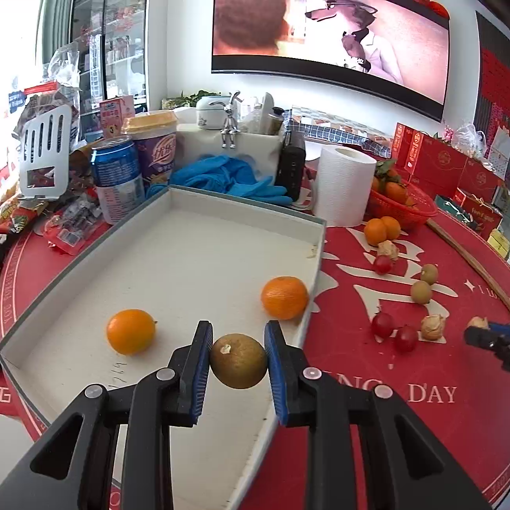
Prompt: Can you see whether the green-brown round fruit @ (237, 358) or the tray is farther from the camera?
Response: tray

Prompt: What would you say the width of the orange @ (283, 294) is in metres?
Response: 0.035

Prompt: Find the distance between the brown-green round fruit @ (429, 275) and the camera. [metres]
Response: 0.218

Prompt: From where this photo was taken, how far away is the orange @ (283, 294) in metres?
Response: 0.176

